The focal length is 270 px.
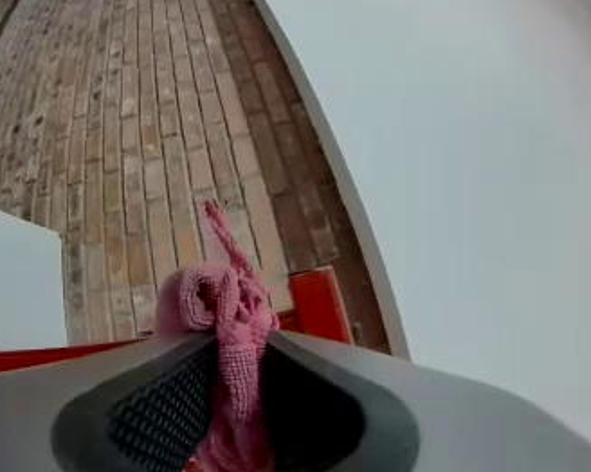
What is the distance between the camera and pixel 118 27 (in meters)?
0.714

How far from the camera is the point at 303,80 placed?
55.6 cm

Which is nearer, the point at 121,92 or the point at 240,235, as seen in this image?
the point at 240,235

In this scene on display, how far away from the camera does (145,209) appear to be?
1.896ft

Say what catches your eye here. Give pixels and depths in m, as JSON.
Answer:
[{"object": "cloth", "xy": [226, 325], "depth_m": 0.106}, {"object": "red box", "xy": [29, 359], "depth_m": 0.121}]

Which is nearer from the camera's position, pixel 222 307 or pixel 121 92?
pixel 222 307

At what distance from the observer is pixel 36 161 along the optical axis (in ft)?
1.895

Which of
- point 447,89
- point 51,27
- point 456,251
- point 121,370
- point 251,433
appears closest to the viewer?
point 121,370

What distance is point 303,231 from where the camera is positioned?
1.960 feet

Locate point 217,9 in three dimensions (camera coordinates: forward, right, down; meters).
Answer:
(0.750, -0.252, -0.815)

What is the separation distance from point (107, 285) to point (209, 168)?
1.217ft

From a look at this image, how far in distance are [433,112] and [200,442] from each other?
0.642 m

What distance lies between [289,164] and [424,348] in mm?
461

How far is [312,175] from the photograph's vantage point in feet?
2.056

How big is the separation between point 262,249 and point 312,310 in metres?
0.454

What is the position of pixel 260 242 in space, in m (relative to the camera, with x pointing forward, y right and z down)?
(0.585, -0.075, 0.015)

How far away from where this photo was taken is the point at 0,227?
1.133ft

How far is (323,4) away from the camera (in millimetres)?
592
